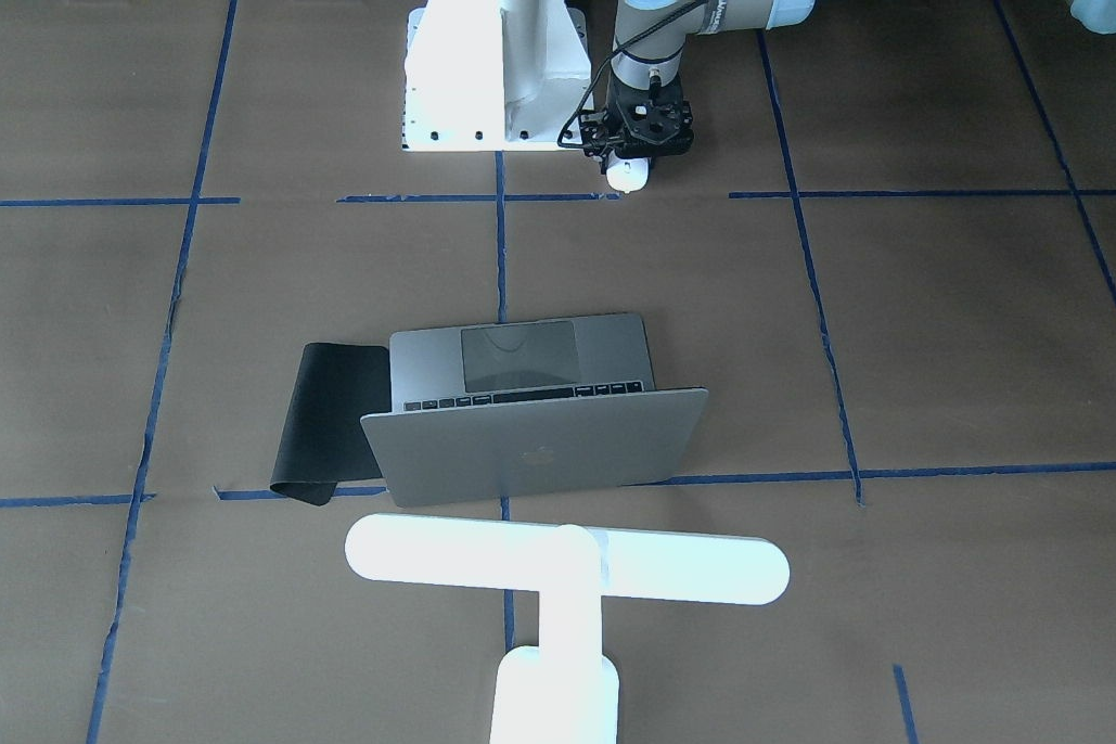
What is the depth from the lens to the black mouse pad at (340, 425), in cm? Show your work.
Edge pixels: (319, 507), (360, 343)
Real size: about 19.9 cm
Size in pixels = sqrt((360 - 319)^2 + (507 - 343)^2) = 169 px
Focal length: about 750 px
Depth = focal length * real size / size in pixels = 750 * 19.9 / 169 = 88.3 cm
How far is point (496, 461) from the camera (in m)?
0.73
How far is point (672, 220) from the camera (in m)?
1.00
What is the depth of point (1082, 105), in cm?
111.8
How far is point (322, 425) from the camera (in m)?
0.84
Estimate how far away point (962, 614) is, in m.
0.80
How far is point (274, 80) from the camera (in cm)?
106.5
